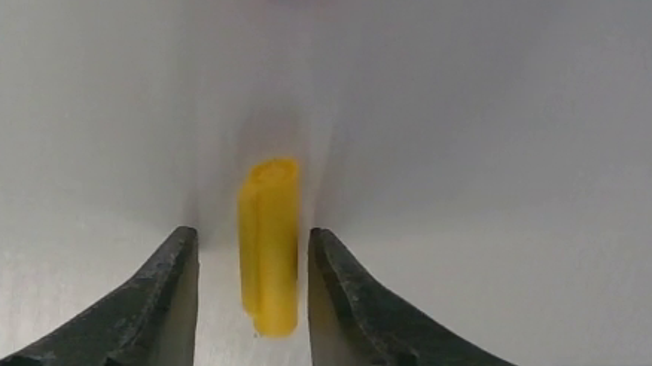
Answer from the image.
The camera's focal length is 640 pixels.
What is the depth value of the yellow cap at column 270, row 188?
Somewhere near 143 millimeters.
